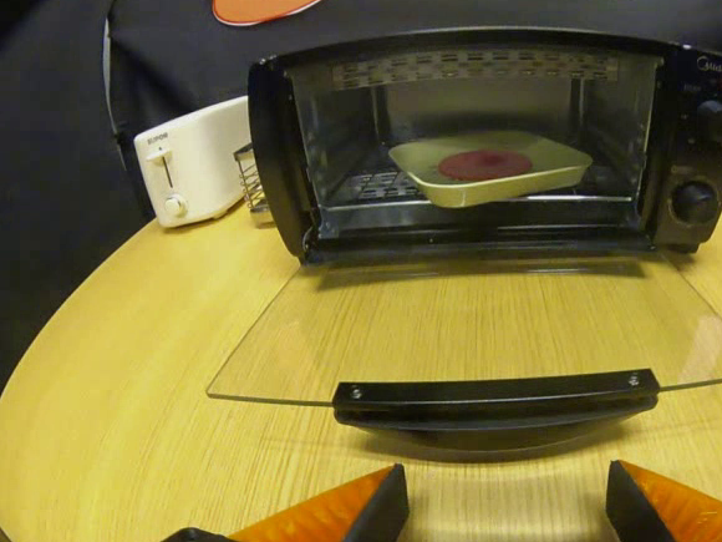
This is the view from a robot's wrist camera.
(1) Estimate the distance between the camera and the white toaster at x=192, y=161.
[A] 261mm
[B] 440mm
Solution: [B] 440mm
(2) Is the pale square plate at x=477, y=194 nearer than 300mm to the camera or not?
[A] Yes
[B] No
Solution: [A] Yes
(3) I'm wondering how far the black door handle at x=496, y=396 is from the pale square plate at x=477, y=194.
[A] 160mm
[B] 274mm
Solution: [A] 160mm
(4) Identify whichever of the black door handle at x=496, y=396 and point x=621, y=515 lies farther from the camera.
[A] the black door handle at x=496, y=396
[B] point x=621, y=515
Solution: [A] the black door handle at x=496, y=396
